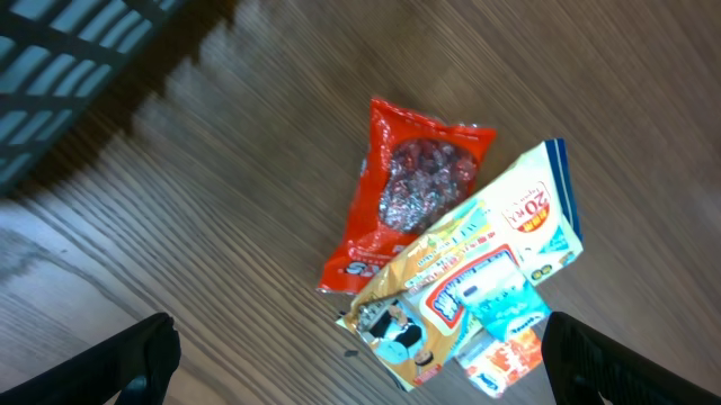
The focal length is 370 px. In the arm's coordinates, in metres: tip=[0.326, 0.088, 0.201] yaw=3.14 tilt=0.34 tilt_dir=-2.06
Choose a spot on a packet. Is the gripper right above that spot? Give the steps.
Packet: pixel (424, 158)
Spot straight below the gripper: (317, 203)
Error right in the image ~ 0.078 m
Error up in the image ~ 0.039 m
Image right, in the arm's axes = (cos(yaw), sin(yaw)) = (cos(3.14), sin(3.14)) = (-1.000, 0.002)
Image up, in the arm's axes = (-sin(yaw), cos(yaw)) = (-0.002, -1.000)
Move = error right * image right + error up * image up = 0.078 * (-1.000, 0.002) + 0.039 * (-0.002, -1.000) = (-0.078, -0.039) m
New position = tip + move = (0.326, 0.088) + (-0.078, -0.039) = (0.248, 0.049) m
Distance to move = sqrt((-0.078)**2 + (-0.039)**2) = 0.087 m
Lined up (within 0.02 m)? 0.087 >= 0.02, so no
